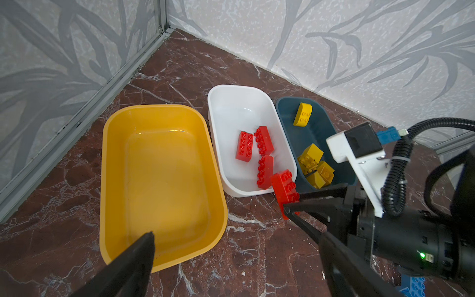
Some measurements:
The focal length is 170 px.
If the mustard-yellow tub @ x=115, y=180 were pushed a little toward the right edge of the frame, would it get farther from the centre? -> No
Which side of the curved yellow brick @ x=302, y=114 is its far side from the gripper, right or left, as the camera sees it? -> Right
